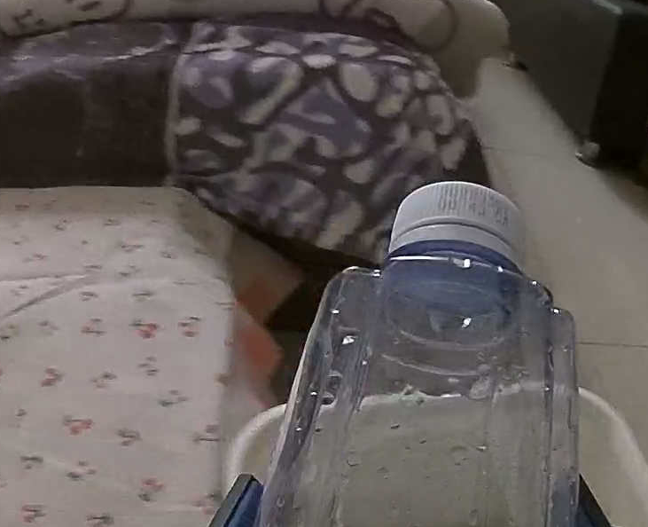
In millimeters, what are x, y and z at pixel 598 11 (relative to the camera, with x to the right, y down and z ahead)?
(555, -568, 985)

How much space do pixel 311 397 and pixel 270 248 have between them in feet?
1.519

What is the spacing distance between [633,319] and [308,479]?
0.796 metres

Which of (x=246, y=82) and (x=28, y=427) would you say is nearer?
(x=28, y=427)

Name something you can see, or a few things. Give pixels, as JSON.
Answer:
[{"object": "clear plastic bottle", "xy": [413, 524]}]

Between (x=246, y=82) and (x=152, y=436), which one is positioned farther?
(x=246, y=82)

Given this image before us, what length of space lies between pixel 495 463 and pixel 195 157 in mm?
437

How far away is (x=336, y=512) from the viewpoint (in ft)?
0.294

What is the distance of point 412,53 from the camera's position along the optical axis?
52.6 cm

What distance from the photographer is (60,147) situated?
0.475 meters

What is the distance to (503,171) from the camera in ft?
3.536

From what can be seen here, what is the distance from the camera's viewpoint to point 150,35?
52.5cm

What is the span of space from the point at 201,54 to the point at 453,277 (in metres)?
0.435

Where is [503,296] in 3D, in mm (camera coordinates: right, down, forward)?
(40, 7, 117)

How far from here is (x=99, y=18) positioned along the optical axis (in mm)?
556

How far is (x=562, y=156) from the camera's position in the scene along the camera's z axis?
1.169 meters

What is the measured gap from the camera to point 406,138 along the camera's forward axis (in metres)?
0.474
